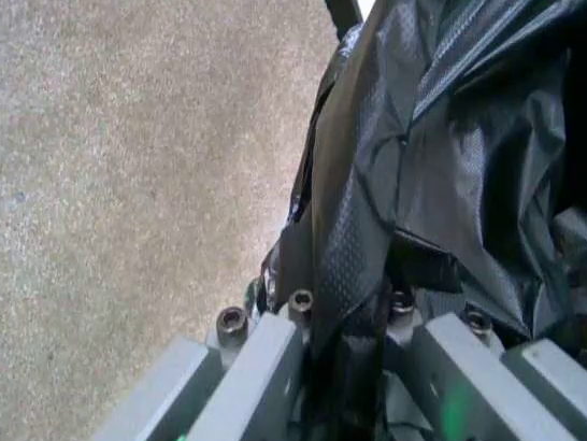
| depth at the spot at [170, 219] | 16.2 in |
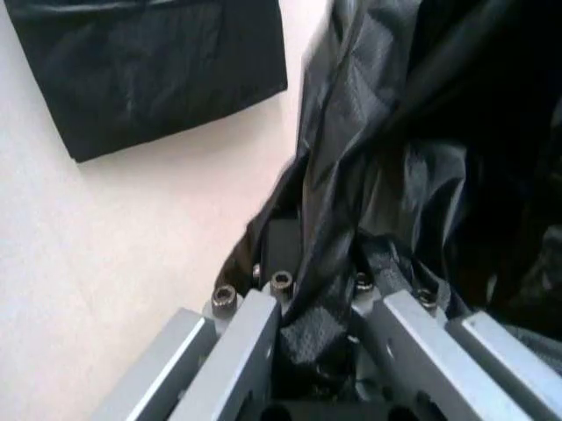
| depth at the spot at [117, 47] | 12.7 in |
